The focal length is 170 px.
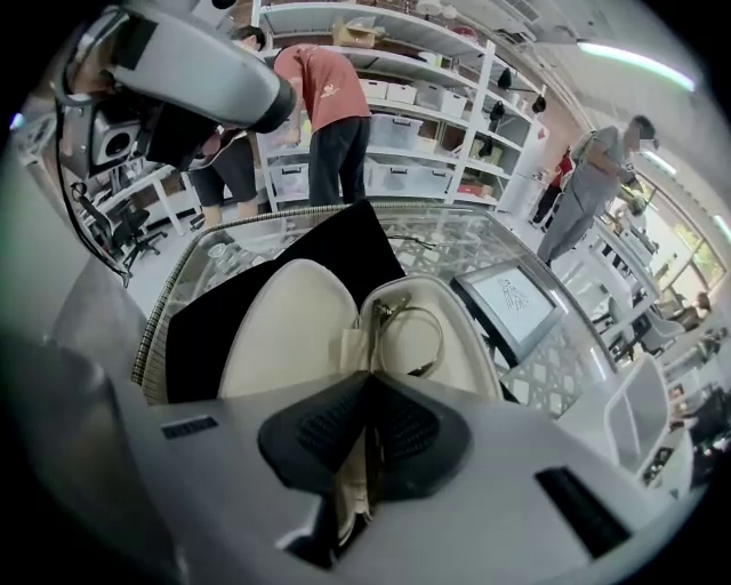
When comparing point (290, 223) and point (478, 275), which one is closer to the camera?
point (478, 275)

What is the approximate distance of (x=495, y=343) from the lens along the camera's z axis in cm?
15.0

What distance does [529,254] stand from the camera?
0.886 ft

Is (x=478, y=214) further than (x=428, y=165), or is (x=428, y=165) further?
(x=428, y=165)

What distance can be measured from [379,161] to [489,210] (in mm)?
1802

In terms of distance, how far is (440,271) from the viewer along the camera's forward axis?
22.6 centimetres

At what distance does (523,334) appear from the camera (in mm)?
141

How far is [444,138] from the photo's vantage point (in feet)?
5.522

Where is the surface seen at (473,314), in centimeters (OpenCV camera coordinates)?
(11.6, 3.2, 17.5)

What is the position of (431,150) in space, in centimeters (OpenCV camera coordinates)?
(60.6, -137.2, 140.1)

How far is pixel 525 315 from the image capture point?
0.157 metres

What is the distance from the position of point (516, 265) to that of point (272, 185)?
179.2 centimetres

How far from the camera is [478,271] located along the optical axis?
196 millimetres

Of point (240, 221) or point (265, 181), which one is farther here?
point (265, 181)

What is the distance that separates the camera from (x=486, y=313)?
159 mm

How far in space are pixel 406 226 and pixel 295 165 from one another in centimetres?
146.5

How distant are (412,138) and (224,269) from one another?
5.920ft

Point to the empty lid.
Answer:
[287, 325]
